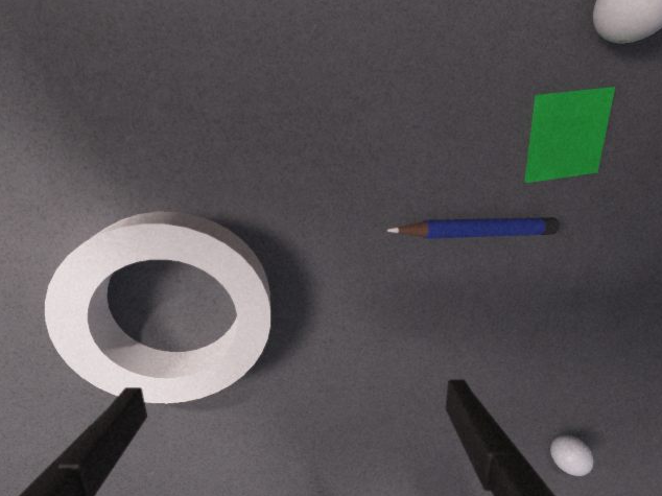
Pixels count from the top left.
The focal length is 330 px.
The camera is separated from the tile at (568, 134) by 21.1 cm.
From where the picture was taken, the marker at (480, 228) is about 21.3 cm away.
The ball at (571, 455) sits 30.4 cm from the camera.
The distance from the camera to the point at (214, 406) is 23.8 cm.
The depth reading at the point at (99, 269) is 16.5 cm.
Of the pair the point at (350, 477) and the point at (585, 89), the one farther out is the point at (350, 477).
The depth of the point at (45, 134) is 16.1 cm.
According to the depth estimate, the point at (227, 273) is 17.9 cm from the camera.
